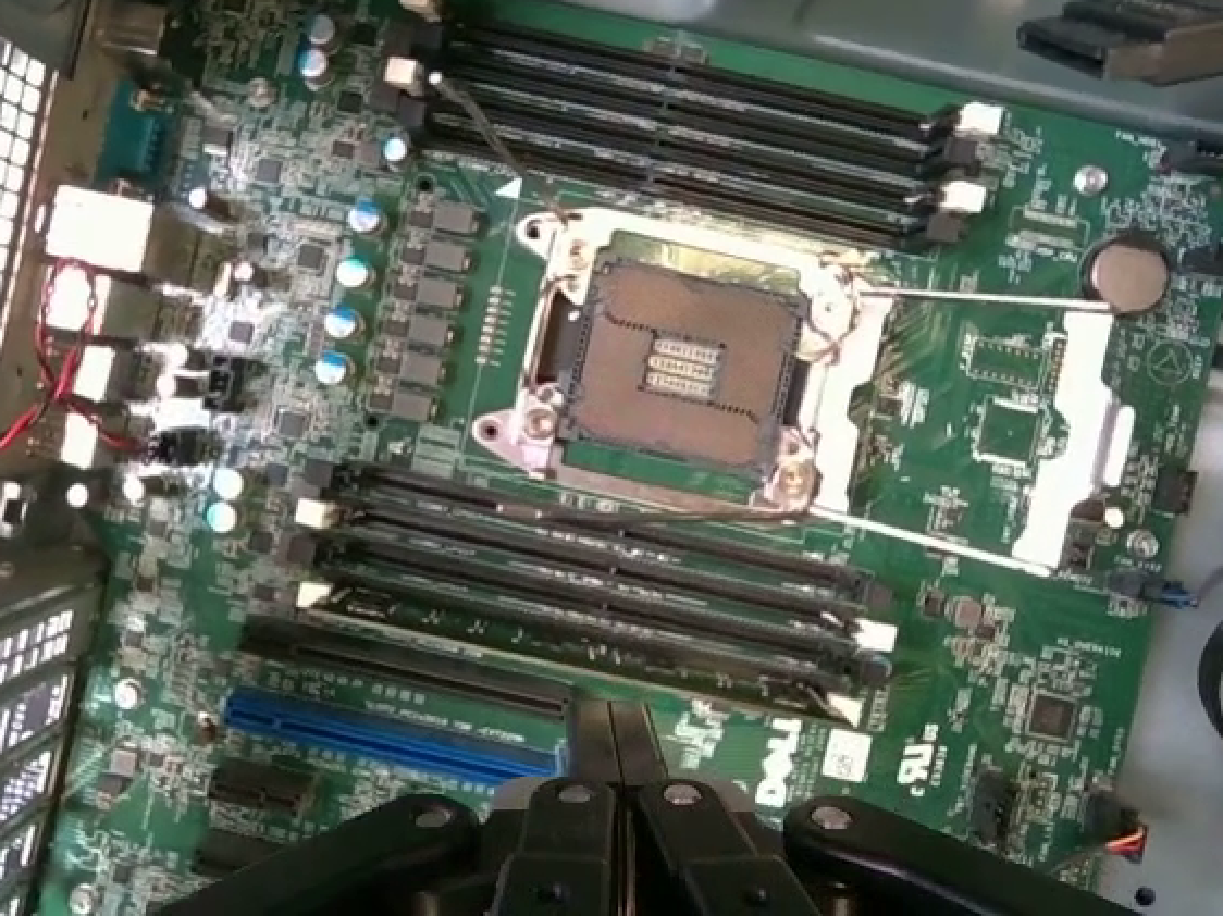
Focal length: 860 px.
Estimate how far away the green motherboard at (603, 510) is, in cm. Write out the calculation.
Actual size ≈ 26.4 cm
Edges: (213, 440), (1149, 610)
Size in pixels = √((1149 - 213)² + (610 - 440)²) = 951 px
Distance = focal length × actual size / size in pixels = 860 × 26.4 / 951 = 23.9 cm
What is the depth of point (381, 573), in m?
0.237
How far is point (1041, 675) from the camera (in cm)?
23.5
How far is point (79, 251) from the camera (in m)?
0.208
